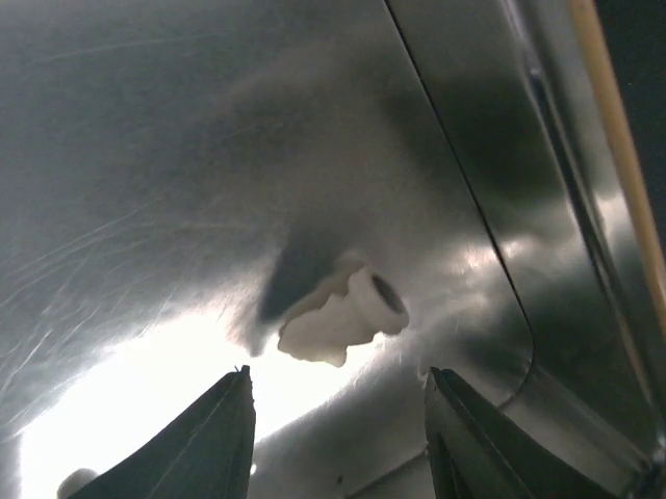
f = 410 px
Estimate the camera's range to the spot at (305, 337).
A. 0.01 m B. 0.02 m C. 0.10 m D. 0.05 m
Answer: C
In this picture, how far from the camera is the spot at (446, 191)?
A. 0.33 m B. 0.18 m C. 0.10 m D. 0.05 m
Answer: C
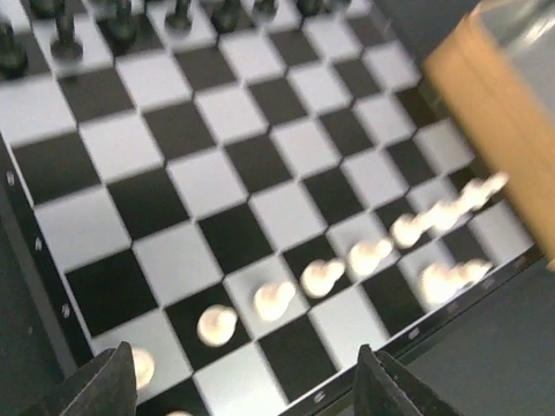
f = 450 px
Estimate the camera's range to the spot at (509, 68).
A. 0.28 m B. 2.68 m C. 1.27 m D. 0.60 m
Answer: A
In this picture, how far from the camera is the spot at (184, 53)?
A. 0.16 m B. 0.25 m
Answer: B
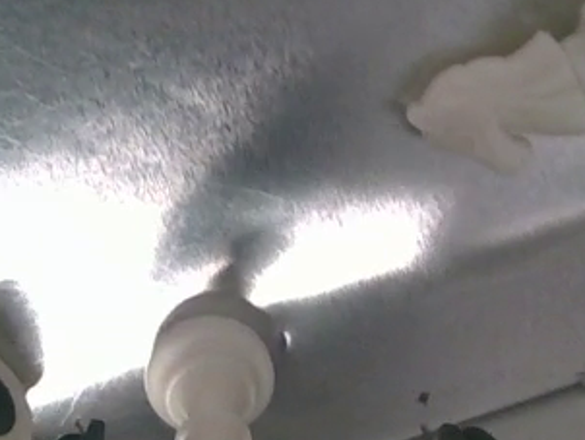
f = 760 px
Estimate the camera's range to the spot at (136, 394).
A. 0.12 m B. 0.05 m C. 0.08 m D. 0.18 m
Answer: A
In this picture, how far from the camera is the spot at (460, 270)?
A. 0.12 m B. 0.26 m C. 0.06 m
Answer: A
